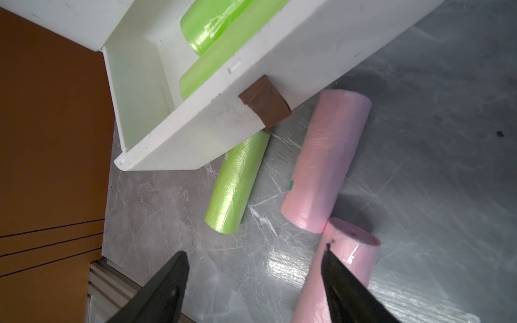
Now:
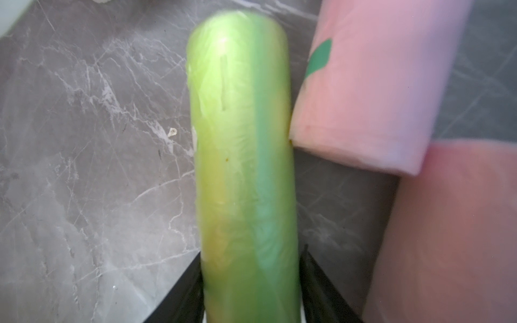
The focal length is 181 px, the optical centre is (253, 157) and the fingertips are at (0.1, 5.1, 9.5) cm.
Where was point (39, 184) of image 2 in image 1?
[168, 199]
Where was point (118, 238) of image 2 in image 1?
[205, 234]
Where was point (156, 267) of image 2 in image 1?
[222, 252]
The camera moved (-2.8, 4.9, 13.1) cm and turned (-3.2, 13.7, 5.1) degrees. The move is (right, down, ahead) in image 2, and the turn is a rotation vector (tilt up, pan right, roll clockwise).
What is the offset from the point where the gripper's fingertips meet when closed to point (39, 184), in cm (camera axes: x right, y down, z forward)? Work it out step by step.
In image 1: (168, 199)
Lens distortion: small
Without the rotation = (168, 199) rotated by (3.2, -13.7, -5.1) degrees = (114, 205)
Disparity in x = 114 − 39 = 75 px
Pixels from centre = 114 − 253 = -139 px
Depth = (focal length × move right − pixels from centre × move ahead) / disparity = (181 × (-2.8) − (-139) × 13.1) / 75 = (-506.8 − (-1820.9)) / 75 = 1314.1 / 75 = 17.5 cm
Right of the camera ≈ -20.7 cm
Down from the camera ≈ 2.4 cm
Offset = (right, down, depth) − fingertips = (-20.7, 2.4, 17.5) − (0.1, 5.1, 9.5) = (-20.8, -2.7, 8.0) cm
Between the fingers? no
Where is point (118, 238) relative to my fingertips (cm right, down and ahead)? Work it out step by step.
In image 1: (205, 234)
Lens distortion: small
Without the rotation = (205, 234) rotated by (3.2, -13.7, -5.1) degrees = (164, 235)
Disparity in x = 164 − 118 = 46 px
Pixels from centre = 164 − 253 = -89 px
Depth = (focal length × move right − pixels from centre × move ahead) / disparity = (181 × (-2.8) − (-89) × 13.1) / 46 = (-506.8 − (-1165.9)) / 46 = 659.1 / 46 = 14.3 cm
Right of the camera ≈ -10.6 cm
Down from the camera ≈ 6.0 cm
Offset = (right, down, depth) − fingertips = (-10.6, 6.0, 14.3) − (0.1, 5.1, 9.5) = (-10.7, 0.9, 4.8) cm
Between the fingers? no
